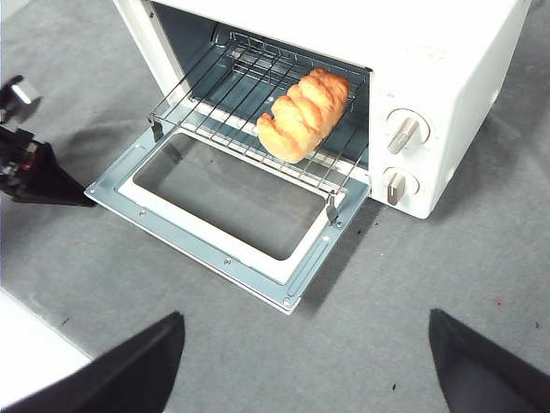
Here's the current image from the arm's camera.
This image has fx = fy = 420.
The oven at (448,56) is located 0.26 m from the end effector's fingertips.
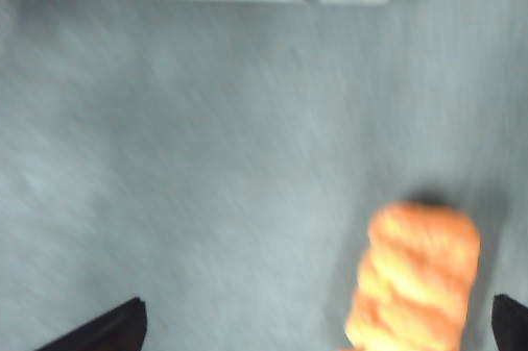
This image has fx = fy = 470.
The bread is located 0.12 m from the end effector's fingertips.
